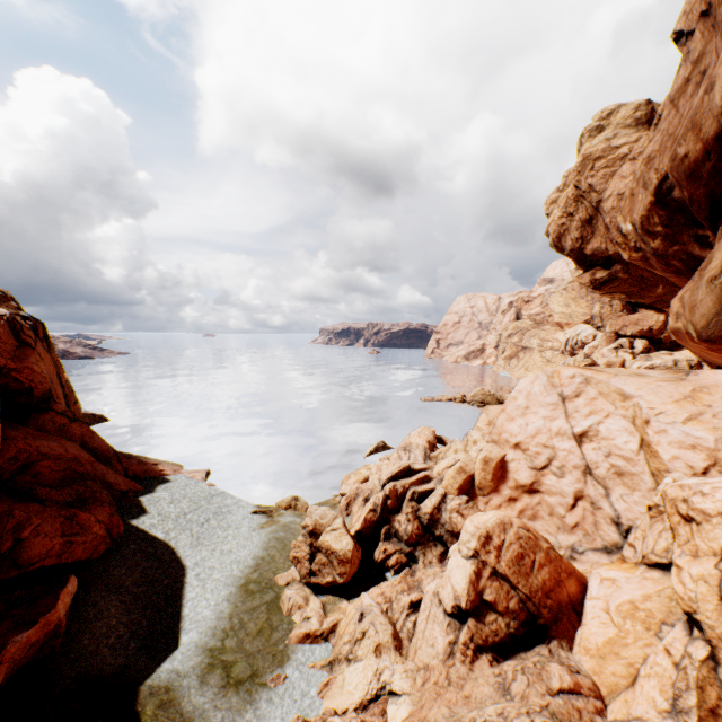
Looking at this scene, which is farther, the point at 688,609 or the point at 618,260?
the point at 618,260

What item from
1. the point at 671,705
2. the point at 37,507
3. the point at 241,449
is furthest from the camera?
the point at 241,449

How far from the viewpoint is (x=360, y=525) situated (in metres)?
18.0

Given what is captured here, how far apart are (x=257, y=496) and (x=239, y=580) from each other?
421 inches

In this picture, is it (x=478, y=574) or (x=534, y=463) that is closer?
(x=478, y=574)

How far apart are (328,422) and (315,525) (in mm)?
30587

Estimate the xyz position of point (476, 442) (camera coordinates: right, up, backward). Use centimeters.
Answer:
(620, -439, -1936)

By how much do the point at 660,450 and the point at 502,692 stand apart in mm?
8729

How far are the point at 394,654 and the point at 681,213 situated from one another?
16.4m

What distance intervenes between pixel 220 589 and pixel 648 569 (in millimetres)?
15901

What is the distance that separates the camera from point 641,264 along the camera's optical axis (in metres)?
13.7

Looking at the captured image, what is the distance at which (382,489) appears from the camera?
19422 millimetres

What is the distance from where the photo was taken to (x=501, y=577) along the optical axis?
444 inches

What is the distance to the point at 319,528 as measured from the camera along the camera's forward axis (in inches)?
680

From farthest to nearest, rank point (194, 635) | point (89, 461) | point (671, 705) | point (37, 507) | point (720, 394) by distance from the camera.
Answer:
point (89, 461)
point (37, 507)
point (194, 635)
point (720, 394)
point (671, 705)

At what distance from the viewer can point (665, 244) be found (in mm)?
11461

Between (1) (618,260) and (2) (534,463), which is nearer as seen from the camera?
(2) (534,463)

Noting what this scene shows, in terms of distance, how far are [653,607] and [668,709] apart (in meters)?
2.50

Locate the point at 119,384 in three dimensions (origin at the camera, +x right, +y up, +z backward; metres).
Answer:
(-50.73, -4.85, -75.69)

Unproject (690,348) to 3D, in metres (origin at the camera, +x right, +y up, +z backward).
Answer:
(9.30, 0.37, -10.18)

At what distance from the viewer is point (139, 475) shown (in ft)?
89.2

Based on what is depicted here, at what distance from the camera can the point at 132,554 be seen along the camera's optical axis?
666 inches

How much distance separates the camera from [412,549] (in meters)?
17.3
